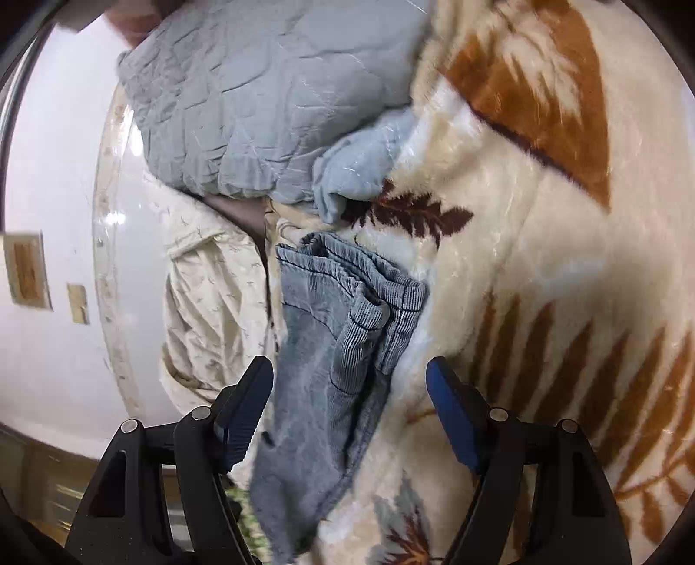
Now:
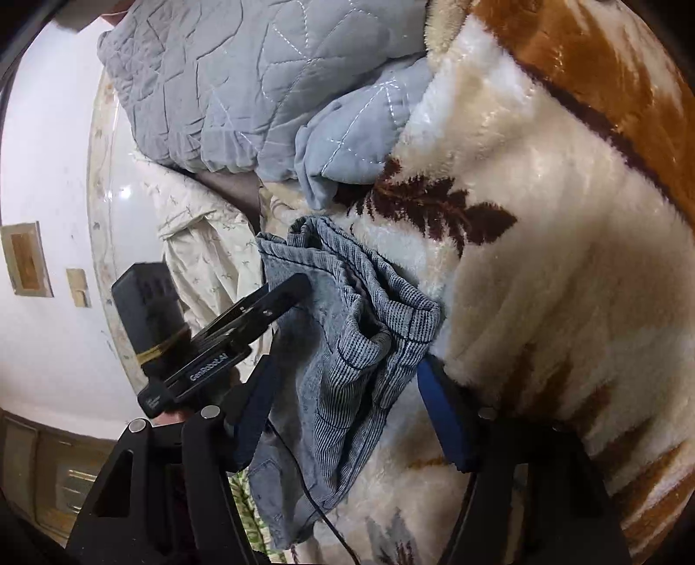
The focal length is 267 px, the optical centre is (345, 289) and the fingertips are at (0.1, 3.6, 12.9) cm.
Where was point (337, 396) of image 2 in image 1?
[349, 357]
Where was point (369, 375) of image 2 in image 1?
[374, 344]
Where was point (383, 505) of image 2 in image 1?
[390, 474]
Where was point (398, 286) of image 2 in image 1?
[393, 274]
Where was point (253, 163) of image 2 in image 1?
[271, 187]
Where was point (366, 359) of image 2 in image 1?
[373, 320]
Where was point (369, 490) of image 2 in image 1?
[375, 462]
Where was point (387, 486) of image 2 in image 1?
[393, 451]
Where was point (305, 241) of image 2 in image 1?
[313, 252]
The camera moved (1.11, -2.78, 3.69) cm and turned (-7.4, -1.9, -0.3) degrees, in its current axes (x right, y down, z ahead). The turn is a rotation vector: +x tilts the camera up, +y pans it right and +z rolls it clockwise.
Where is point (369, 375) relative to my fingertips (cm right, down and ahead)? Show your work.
Match in image 1: (374, 344)
Lens distortion: small
With the camera's turn undone = (374, 344) rotated by (7.4, 1.9, 0.3) degrees = (382, 309)
Parallax in y = 309 - 375 = -66 px
Pixels from centre = 309 - 289 = 20 px
Depth = (focal length × move down - pixels from centre × move ahead) / parallax = (267 × (-2.78) - 20 × 3.69) / (-66) = (-742.26 - 73.8) / (-66) = -816.06 / (-66) = 12.4 cm
Right of the camera = (x - centre x) × depth / focal length = (369 - 345) × 12.4 / 267 = 1.1 cm
Down from the camera = (y - centre y) × depth / focal length = (375 - 289) × 12.4 / 267 = 4.0 cm
Offset = (right, down, depth) - fingertips = (1.1, 4.0, 12.4) - (0.1, 3.6, 12.9) = (1.0, 0.4, -0.5) cm
Between the fingers? yes
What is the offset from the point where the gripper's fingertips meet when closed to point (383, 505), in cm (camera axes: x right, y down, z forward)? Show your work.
Match in image 1: (390, 474)
Lens distortion: too large to triangulate
Depth ≈ 12.3 cm
Right of the camera ≈ 2.4 cm
Down from the camera ≈ 13.2 cm
Offset = (right, down, depth) - fingertips = (2.4, 13.2, 12.3) - (0.1, 3.6, 12.9) = (2.3, 9.6, -0.6) cm
Between the fingers? no
